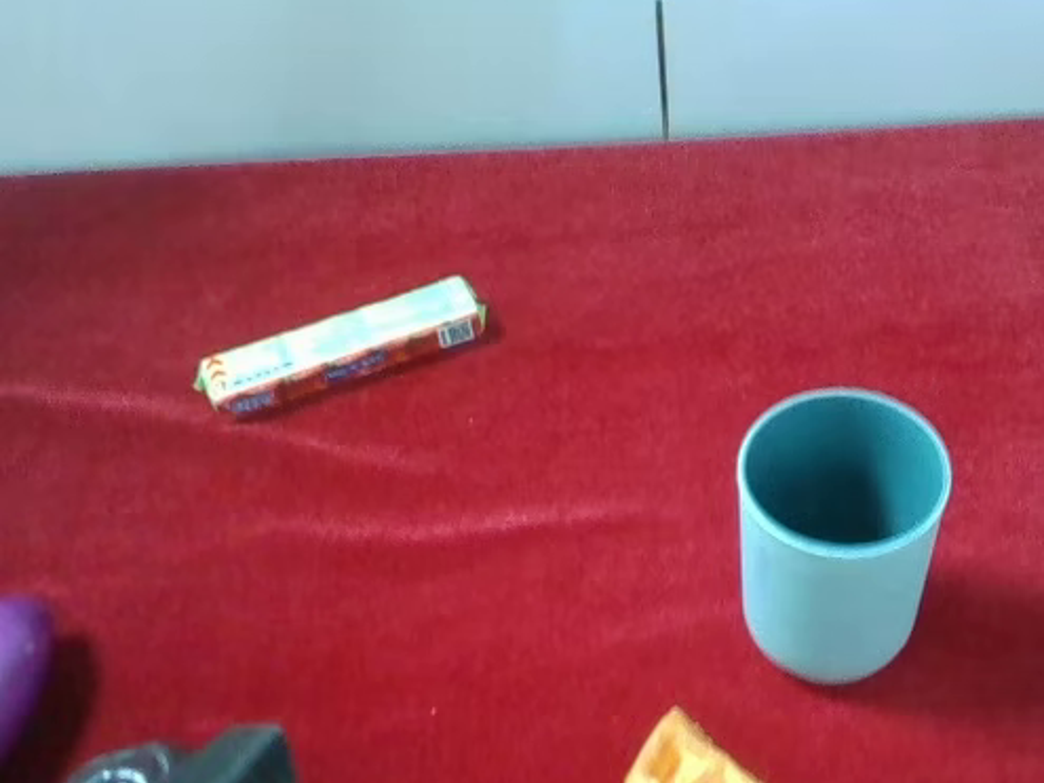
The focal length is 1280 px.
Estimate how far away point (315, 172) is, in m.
0.703
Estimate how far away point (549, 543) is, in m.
0.547
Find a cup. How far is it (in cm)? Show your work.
Location: (840, 469)
Edge pixels: (790, 670), (867, 391)
Span in the image = √((867 - 790)² + (670 - 391)²) = 289 px
Real span ≈ 11.1 cm
Depth = focal length · real span / span in the image = 1280 · 11.1 / 289 = 49.2 cm
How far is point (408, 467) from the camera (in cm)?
57.5
